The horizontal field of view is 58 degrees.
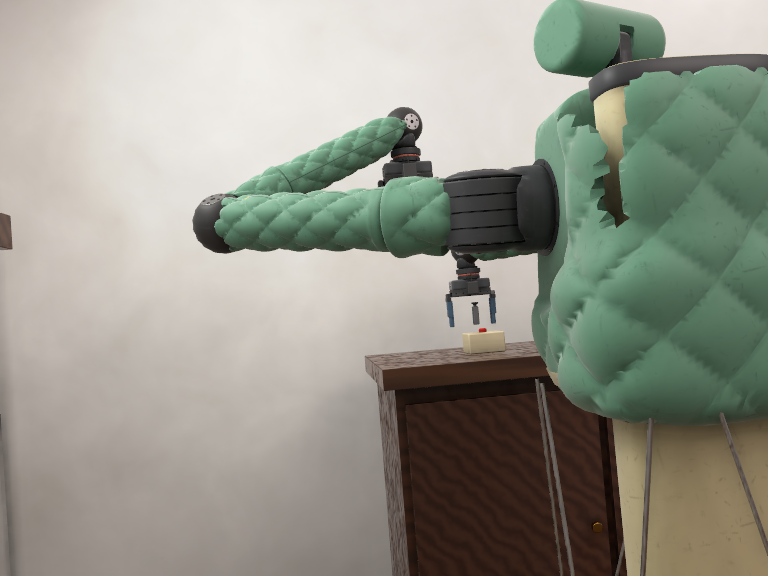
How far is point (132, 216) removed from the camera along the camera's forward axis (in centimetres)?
224.2

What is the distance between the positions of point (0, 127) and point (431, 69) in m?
1.42

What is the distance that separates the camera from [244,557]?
2238mm

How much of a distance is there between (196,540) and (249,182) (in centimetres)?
136.2

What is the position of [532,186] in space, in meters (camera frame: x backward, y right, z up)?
(-1.057, 0.227, 0.155)

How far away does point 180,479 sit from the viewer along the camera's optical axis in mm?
2226

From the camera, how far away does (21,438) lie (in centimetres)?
218.1

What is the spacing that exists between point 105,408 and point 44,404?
18.8 centimetres

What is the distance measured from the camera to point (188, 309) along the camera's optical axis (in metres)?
2.25

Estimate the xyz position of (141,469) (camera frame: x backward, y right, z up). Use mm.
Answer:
(-2215, -778, -582)

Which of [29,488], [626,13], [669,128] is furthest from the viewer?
[29,488]

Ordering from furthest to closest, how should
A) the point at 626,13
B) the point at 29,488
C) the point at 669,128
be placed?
the point at 29,488
the point at 626,13
the point at 669,128

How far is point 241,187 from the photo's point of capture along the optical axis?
1381mm

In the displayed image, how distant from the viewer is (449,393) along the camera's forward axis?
5.446 ft

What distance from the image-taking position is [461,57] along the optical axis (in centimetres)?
237.5

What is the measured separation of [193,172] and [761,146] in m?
1.81

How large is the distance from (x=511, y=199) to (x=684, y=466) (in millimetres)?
447

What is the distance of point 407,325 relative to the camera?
7.614ft

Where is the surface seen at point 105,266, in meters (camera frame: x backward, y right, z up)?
(-2.227, -0.898, 0.069)

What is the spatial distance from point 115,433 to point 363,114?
132.1 centimetres

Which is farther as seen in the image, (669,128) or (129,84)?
(129,84)

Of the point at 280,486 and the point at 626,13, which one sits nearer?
the point at 626,13
